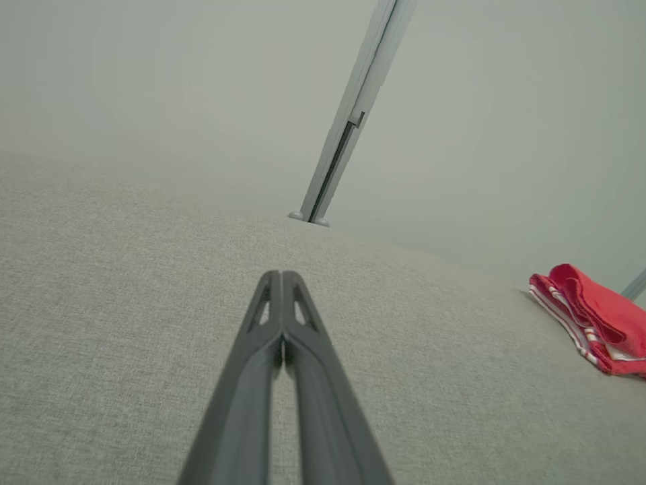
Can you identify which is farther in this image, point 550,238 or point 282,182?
point 550,238

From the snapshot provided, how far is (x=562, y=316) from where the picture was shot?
0.496 meters

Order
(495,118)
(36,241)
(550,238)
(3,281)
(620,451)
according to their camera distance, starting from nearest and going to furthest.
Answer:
(3,281) → (36,241) → (620,451) → (495,118) → (550,238)

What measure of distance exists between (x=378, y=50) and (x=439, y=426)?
681 mm

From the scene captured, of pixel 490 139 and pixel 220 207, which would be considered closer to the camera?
pixel 220 207

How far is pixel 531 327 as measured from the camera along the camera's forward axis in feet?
1.445

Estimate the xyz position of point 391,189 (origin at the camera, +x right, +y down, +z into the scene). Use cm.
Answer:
(16.7, -12.8, 83.1)

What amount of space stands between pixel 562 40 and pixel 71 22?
3.149 feet

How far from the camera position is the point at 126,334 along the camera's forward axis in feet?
0.666

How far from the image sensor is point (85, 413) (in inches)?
6.17

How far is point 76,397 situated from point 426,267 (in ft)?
1.402

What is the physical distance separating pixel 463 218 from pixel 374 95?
39.6 cm

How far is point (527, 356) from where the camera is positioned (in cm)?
36.5

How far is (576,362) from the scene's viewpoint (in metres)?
0.405

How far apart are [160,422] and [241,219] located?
0.270 meters

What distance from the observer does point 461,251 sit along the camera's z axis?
94.7 centimetres

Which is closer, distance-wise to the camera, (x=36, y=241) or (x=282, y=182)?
(x=36, y=241)

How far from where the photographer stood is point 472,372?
30.3 cm

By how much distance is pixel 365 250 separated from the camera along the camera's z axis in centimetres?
45.7

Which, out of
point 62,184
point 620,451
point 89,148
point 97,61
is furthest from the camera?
point 89,148

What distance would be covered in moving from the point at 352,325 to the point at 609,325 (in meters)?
0.362

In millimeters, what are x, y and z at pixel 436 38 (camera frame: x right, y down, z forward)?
(223, -404, 681)

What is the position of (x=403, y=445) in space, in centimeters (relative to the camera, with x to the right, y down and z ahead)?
(5.4, 13.5, 21.7)
